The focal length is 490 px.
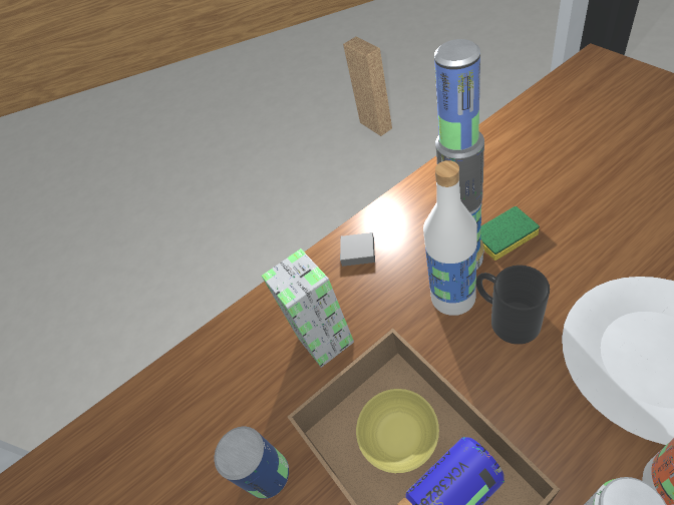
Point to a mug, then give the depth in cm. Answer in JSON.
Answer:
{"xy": [518, 294], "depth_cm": 78.3}

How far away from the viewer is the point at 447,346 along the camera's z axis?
2.585ft

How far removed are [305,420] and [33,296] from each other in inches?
85.69

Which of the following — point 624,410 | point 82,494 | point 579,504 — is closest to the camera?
point 579,504

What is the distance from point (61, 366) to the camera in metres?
2.115

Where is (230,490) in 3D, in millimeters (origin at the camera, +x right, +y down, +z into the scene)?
(-155, 349, 727)

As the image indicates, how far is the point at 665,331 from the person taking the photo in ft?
2.366

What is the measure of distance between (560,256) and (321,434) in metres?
0.503

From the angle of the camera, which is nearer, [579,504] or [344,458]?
[579,504]

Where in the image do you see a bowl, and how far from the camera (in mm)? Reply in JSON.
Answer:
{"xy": [397, 431], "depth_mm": 718}

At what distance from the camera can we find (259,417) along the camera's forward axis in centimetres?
78.6

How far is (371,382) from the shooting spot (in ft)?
2.547

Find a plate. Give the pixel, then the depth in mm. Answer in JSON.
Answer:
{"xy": [658, 354], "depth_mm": 703}

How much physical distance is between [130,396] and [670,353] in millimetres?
863

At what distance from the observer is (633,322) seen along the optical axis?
0.740 meters

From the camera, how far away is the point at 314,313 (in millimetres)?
709

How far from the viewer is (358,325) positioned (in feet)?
2.779

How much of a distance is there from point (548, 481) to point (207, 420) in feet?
1.684

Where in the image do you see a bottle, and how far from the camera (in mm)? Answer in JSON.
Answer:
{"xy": [450, 245], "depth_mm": 673}

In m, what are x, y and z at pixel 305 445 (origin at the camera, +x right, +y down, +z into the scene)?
(-0.047, 0.291, 0.742)
